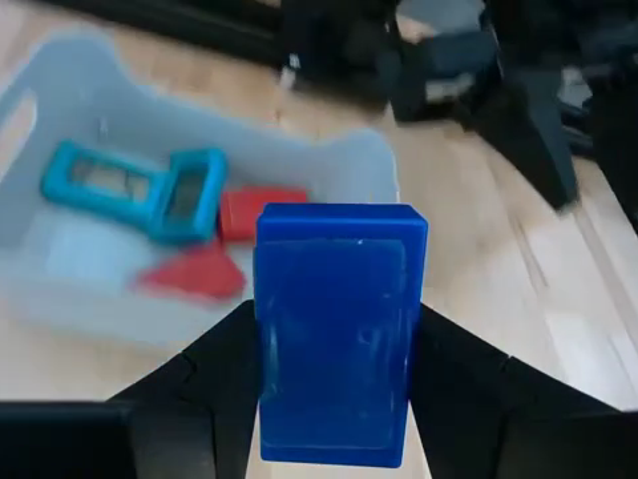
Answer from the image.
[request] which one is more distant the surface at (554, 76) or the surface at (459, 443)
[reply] the surface at (554, 76)
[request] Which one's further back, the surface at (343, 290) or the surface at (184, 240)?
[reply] The surface at (184, 240) is the farther one.
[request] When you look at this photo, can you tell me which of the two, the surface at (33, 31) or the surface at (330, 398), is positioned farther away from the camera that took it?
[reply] the surface at (33, 31)
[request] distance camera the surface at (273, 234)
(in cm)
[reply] 8.1 centimeters, roughly.
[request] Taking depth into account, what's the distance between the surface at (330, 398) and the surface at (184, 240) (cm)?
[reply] Estimated: 18.1 centimeters.
